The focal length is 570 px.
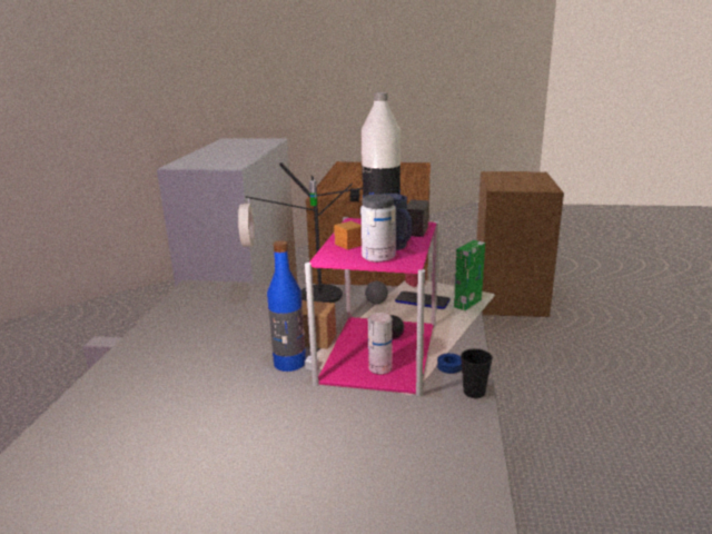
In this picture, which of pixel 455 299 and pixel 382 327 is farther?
pixel 455 299

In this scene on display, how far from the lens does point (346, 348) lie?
4.546 ft

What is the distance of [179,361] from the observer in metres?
1.372

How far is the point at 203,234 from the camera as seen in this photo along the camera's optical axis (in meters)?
2.278

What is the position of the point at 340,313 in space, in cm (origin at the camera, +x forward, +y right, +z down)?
(158.2, -4.1, 12.9)

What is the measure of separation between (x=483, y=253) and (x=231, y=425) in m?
0.822

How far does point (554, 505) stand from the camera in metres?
2.082

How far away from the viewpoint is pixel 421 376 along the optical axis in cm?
118.6

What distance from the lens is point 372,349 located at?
1254 millimetres

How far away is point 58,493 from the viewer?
98.3cm

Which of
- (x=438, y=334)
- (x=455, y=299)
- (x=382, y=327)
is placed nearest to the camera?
(x=382, y=327)

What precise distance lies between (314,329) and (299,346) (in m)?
0.118

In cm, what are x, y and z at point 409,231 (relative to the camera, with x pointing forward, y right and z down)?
(116.5, 11.2, -7.2)

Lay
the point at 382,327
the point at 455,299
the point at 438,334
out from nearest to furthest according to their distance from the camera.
the point at 382,327 < the point at 438,334 < the point at 455,299

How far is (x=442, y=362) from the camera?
50.85 inches

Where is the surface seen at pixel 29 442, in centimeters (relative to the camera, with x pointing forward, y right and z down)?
(111.2, -62.5, 33.6)

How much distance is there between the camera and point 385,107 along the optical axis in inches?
48.47

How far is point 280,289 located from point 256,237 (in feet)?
3.793

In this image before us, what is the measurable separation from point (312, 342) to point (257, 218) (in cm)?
124.9

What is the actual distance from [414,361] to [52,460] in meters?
0.753

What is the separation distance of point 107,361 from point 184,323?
22.7 cm

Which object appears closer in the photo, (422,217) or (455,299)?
(422,217)
